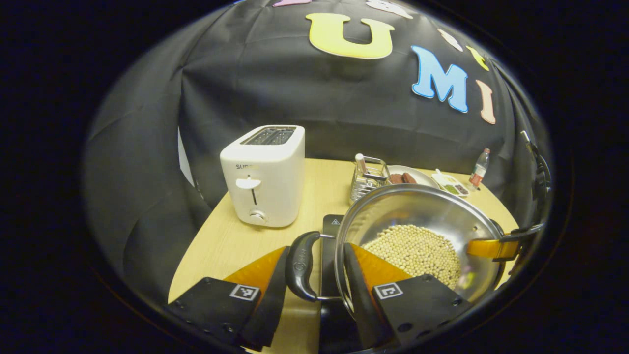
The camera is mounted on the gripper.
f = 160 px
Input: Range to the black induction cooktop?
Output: 10.4 inches.
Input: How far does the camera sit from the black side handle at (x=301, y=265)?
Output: 4.1 inches.
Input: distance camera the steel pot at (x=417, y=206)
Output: 9.0 inches.
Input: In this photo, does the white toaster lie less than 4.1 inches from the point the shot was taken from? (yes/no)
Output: No.
